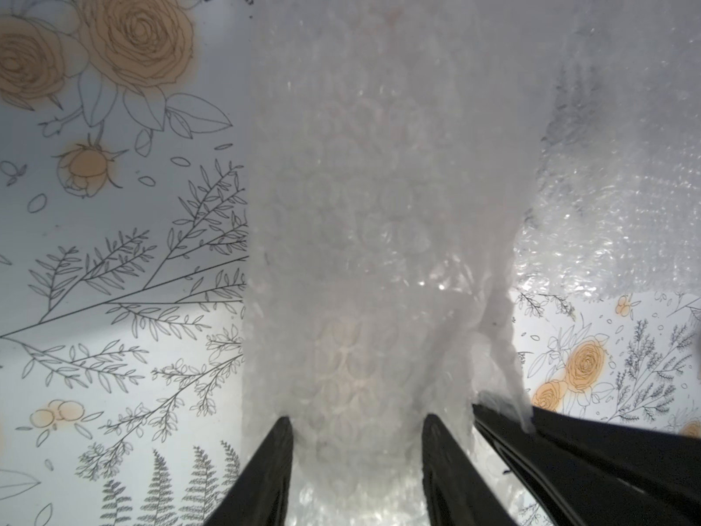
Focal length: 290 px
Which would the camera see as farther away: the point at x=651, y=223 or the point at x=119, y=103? the point at x=651, y=223
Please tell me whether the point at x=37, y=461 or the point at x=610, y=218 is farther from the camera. the point at x=610, y=218
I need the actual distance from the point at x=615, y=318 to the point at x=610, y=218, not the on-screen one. about 7.7 cm
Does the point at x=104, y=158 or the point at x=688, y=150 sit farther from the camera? the point at x=688, y=150
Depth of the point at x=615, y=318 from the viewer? about 22.7 cm
